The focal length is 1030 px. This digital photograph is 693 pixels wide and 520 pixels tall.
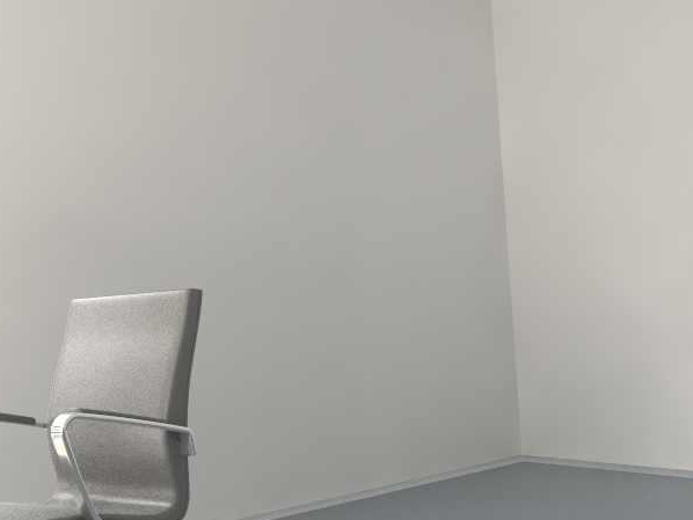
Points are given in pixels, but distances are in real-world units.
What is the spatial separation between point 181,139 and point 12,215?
857mm

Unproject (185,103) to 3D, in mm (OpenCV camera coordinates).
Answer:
(-712, -693, 4621)

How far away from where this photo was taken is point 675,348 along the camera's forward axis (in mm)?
5054

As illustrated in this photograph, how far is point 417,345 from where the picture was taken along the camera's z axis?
5.39 metres

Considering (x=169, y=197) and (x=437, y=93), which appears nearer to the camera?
(x=169, y=197)

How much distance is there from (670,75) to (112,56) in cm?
265

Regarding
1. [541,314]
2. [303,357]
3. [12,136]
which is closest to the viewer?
[12,136]

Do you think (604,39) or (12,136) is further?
(604,39)

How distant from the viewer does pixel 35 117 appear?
4176mm

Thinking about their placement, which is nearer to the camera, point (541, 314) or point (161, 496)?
point (161, 496)

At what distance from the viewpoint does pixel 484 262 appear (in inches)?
227

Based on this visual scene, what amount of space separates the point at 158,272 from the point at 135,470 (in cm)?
192

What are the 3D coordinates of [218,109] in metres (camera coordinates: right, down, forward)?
(-0.58, -0.68, 4.73)

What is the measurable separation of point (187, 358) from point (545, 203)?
11.3ft

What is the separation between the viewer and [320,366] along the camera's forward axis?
4.98 m

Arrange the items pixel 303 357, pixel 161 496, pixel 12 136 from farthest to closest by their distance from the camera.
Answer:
pixel 303 357, pixel 12 136, pixel 161 496

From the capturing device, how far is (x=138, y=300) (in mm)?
2758

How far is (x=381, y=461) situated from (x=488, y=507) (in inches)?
29.1

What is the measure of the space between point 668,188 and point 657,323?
0.68 metres

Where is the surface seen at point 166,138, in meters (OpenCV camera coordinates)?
(-0.79, -0.53, 4.54)

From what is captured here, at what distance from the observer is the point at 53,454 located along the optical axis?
2.82 metres

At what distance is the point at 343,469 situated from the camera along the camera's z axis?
198 inches

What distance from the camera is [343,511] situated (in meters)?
4.77
